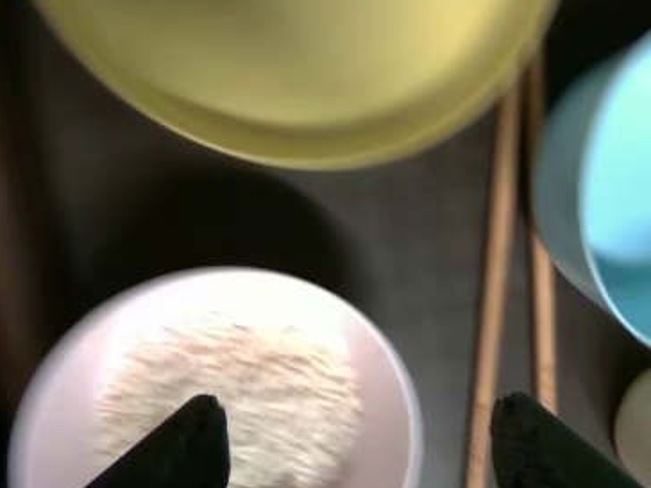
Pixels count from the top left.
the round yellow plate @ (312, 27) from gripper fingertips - 16 cm
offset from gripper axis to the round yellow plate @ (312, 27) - left: 2 cm, up: 4 cm
